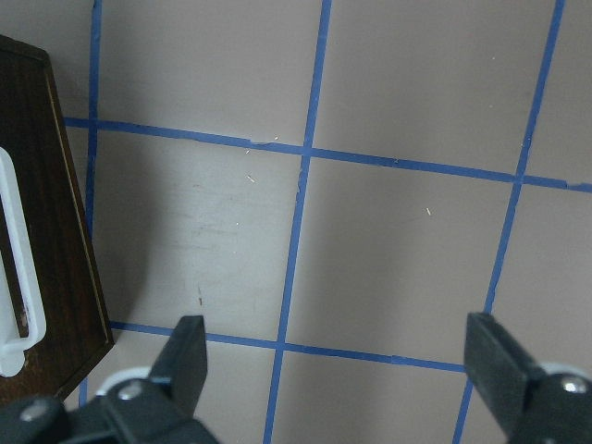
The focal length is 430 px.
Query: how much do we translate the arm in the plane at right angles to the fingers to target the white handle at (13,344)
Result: Left by 247 millimetres, then down by 97 millimetres
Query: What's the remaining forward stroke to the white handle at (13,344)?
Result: Roughly 163 millimetres
